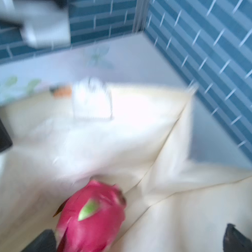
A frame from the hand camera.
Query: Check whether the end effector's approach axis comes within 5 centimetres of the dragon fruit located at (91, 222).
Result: No.
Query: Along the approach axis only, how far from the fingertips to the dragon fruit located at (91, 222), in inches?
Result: 3.5 inches.
